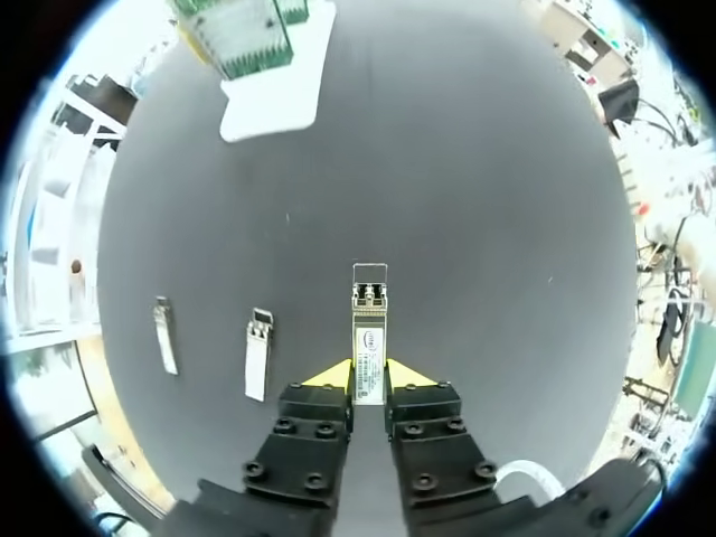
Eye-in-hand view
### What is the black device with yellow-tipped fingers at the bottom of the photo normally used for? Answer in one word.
Gripping

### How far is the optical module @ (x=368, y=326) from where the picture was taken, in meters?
0.12 m

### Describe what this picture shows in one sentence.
A wide-angle view looks down on a dark grey table where a black gripper with yellow fingertips is closed around a slim silver module, with two similar modules to the left and green electronics on a white pad at the top.

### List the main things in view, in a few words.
Gripper, optical modules, green circuit board, white pad, dark tabletop

